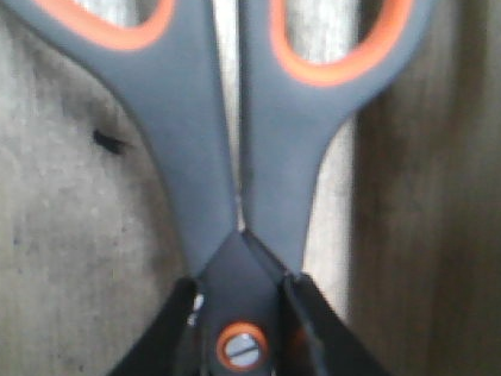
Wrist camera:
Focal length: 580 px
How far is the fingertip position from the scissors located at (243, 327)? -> 0.007 m.
